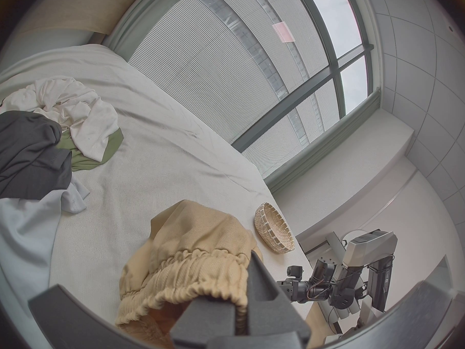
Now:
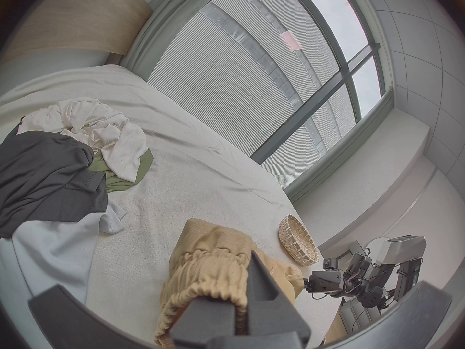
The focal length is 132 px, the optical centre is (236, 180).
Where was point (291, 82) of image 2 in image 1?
[277, 71]
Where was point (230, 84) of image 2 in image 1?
[215, 68]
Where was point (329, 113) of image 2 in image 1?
[315, 106]
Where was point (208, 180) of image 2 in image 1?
[181, 163]
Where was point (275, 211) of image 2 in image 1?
[252, 199]
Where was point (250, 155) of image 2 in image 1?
[231, 143]
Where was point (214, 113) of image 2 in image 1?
[196, 97]
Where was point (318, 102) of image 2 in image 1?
[304, 95]
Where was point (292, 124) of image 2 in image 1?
[275, 114]
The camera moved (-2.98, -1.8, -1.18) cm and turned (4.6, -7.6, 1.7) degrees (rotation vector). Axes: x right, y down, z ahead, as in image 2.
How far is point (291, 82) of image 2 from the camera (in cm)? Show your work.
Match in image 1: (277, 71)
Lens distortion: too large to triangulate
Depth by eye ≈ 109.7 cm
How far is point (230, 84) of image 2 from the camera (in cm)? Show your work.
Match in image 1: (215, 68)
Lens distortion: too large to triangulate
Depth by eye ≈ 101.0 cm
